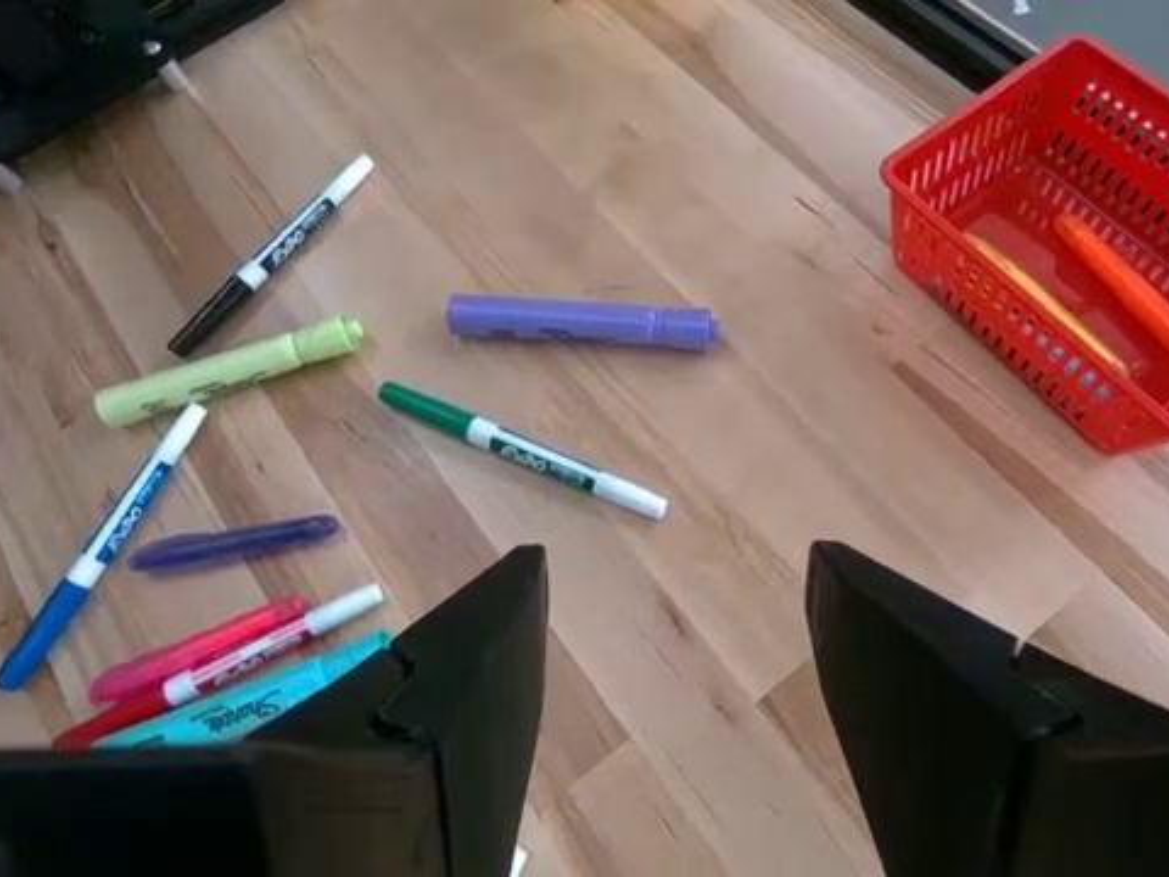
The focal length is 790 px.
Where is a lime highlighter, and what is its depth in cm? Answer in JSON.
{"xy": [227, 373], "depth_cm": 35.7}
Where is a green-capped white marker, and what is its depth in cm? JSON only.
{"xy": [527, 451], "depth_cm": 33.1}
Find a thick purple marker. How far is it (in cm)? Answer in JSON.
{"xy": [585, 320], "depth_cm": 34.7}
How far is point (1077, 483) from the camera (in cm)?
31.3
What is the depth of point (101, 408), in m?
0.35
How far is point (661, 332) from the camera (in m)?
0.34
